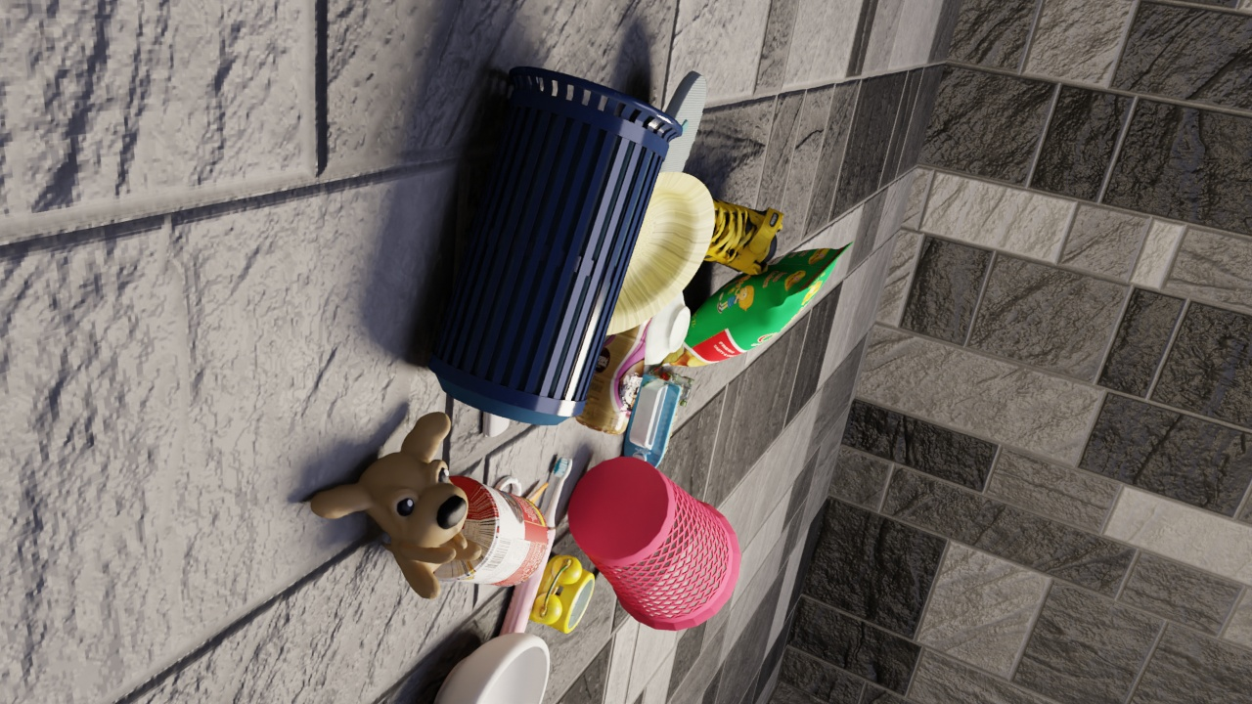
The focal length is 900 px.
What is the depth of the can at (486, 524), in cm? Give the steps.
Endpoints: (475, 479), (458, 581)
True span ≈ 9.2 cm
Span in pixels = √((475 − 458)² + (581 − 479)²) = 103 px
Distance from the camera = focal length × true span / span in pixels = 900 × 9.2 / 103 = 80.4 cm
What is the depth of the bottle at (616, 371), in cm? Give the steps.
Endpoints: (648, 320), (607, 434)
True span ≈ 13.3 cm
Span in pixels = √((648 − 607)² + (434 − 320)²) = 121 px
Distance from the camera = focal length × true span / span in pixels = 900 × 13.3 / 121 = 98.9 cm
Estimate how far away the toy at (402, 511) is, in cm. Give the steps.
Endpoints: (313, 513), (448, 416)
True span ≈ 12.8 cm
Span in pixels = √((448 − 313)² + (513 − 416)²) = 166 px
Distance from the camera = focal length × true span / span in pixels = 900 × 12.8 / 166 = 69.4 cm
